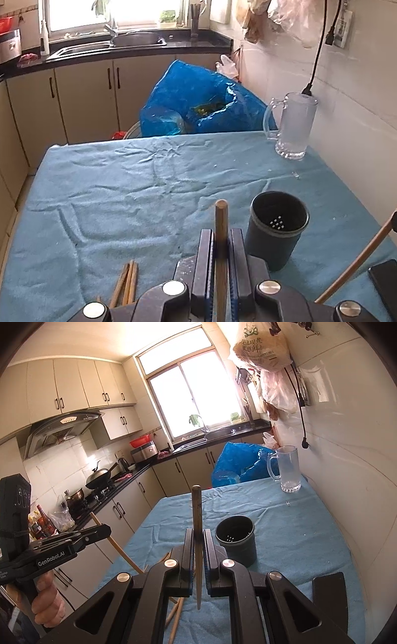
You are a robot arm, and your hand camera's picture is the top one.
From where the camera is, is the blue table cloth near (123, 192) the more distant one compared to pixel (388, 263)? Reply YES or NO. YES
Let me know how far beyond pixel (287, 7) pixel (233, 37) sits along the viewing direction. approx. 766 mm
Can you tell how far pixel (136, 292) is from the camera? approx. 318 mm
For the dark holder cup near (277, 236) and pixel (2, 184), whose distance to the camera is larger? pixel (2, 184)
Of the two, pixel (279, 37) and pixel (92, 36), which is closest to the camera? pixel (279, 37)
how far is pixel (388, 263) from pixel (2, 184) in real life approx. 1703 mm
